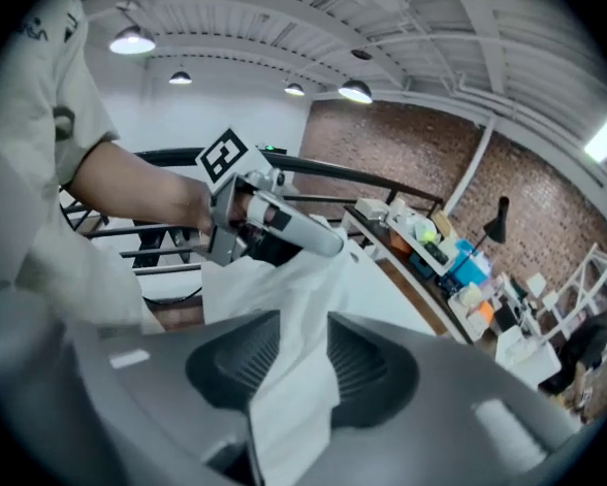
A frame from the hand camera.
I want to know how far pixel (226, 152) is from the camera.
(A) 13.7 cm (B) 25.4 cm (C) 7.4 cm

(A)

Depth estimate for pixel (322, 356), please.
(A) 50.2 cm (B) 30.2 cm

(B)

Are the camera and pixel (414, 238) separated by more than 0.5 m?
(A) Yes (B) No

(A)

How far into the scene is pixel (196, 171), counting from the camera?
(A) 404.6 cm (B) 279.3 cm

(A)

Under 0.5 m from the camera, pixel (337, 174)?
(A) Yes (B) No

(B)

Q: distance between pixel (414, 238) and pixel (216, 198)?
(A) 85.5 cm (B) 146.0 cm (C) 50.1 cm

(A)

